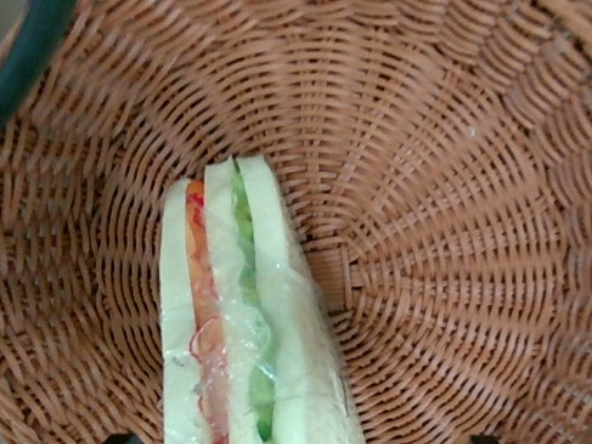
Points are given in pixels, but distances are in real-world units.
how far away is the spot at (x=446, y=416) from the spot at (x=261, y=312)
11.4 centimetres.

More than 40 centimetres between the camera and the spot at (x=261, y=312)? Yes or no?
No.

how far is it the spot at (x=22, y=30) to the spot at (x=529, y=295)
21.0 centimetres.

How far away from the viewer does the spot at (x=116, y=383) sit?
27.6 centimetres.

depth of the spot at (x=22, y=30)
17.5 centimetres.

Checking: how far is the spot at (x=529, y=295) from my camera right now?
23.3 centimetres.

How far away does the spot at (x=214, y=143) sit from the point where this was shot?
25.5 centimetres.

